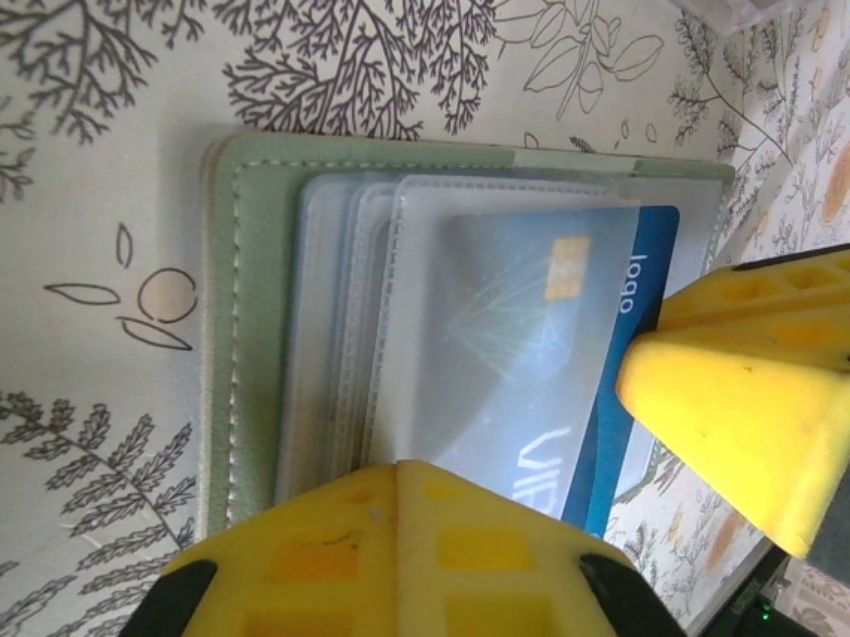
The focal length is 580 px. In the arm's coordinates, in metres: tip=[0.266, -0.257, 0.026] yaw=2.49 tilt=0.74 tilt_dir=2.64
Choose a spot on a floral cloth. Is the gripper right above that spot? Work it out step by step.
Floral cloth: at (81, 54)
Spot straight below the gripper: (351, 458)
Gap right in the picture ≈ -0.033 m
Gap up in the picture ≈ 0.067 m
Picture right, in the arm's axes = (cos(yaw), sin(yaw)) = (cos(2.49), sin(2.49)) = (-0.795, 0.606)
Picture up, in the arm's axes = (-sin(yaw), cos(yaw)) = (-0.606, -0.795)
Move = gap right × picture right + gap up × picture up = -0.033 × (-0.795, 0.606) + 0.067 × (-0.606, -0.795) = (-0.014, -0.073) m
Target = tip + move = (0.266, -0.257) + (-0.014, -0.073) = (0.252, -0.330) m
Length of the move = √((-0.014)² + (-0.073)²) = 0.074 m
Lined up (within 0.02 m)? 0.074 ≥ 0.02, so no
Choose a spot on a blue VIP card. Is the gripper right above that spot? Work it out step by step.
Blue VIP card: at (609, 427)
Spot straight below the gripper: (351, 458)
Gap right in the picture ≈ 0.059 m
Gap up in the picture ≈ -0.013 m (measured in the arm's xy plane; from this camera angle, the point appears above the landing spot)
Picture right, in the arm's axes = (cos(yaw), sin(yaw)) = (cos(2.49), sin(2.49)) = (-0.795, 0.606)
Picture up, in the arm's axes = (-sin(yaw), cos(yaw)) = (-0.606, -0.795)
Move = gap right × picture right + gap up × picture up = 0.059 × (-0.795, 0.606) + (-0.013) × (-0.606, -0.795) = (-0.039, 0.046) m
Target = tip + move = (0.266, -0.257) + (-0.039, 0.046) = (0.227, -0.211) m
Length of the move = √((-0.039)² + 0.046²) = 0.060 m
Lined up (within 0.02 m)? 0.060 ≥ 0.02, so no
